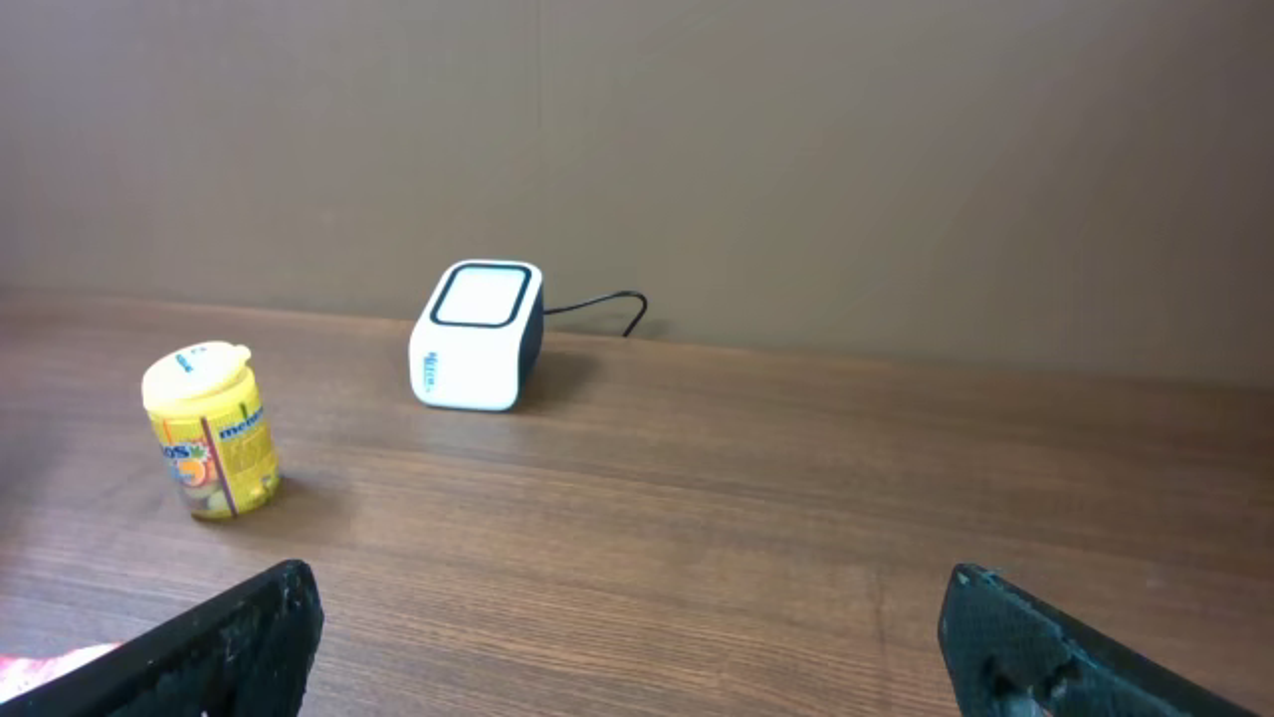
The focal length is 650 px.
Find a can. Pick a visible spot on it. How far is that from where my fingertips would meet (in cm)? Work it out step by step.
Where the fingertips would meet: pixel (629, 593), depth ≈ 9.5 cm
Can: pixel (202, 397), depth ≈ 36.2 cm
Ahead = object depth - fingertip depth = 36.2 - 9.5 = 26.7 cm
Right of the fingertips ≈ -24.2 cm
Down from the fingertips ≈ -1.1 cm
Total distance = sqrt(ahead^2 + right^2 + down^2) = sqrt(26.7^2 + (-24.2)^2 + (-1.1)^2) = 36.1 cm
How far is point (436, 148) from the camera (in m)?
0.625
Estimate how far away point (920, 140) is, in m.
0.541
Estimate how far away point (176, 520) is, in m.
0.397
